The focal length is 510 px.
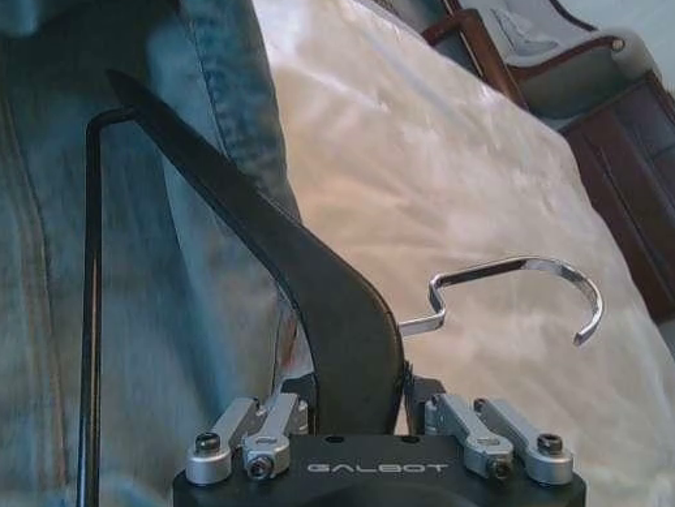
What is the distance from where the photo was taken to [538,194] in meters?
1.013

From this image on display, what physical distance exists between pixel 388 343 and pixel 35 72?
0.832 ft

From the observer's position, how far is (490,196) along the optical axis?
79.2cm

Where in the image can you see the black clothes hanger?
[317, 296]

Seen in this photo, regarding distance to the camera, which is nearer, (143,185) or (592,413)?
(143,185)

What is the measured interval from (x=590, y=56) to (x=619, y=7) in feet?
2.940

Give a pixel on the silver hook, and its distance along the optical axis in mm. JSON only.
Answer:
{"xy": [520, 266], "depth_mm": 714}

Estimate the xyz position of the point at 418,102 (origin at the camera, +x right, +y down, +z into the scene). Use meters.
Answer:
(0.122, -0.227, 0.775)

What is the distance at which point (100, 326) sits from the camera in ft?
0.908

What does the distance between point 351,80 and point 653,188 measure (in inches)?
97.35

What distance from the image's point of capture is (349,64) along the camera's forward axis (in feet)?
2.111

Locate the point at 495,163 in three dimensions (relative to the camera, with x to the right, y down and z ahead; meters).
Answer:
(0.286, -0.162, 0.928)

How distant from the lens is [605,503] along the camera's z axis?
0.612m

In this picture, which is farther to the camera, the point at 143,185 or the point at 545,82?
the point at 545,82

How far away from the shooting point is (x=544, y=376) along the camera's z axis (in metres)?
0.625

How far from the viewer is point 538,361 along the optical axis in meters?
0.633

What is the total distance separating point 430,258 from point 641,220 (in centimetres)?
247.0

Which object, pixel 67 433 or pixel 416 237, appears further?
pixel 416 237

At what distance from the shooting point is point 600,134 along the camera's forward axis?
8.886 ft
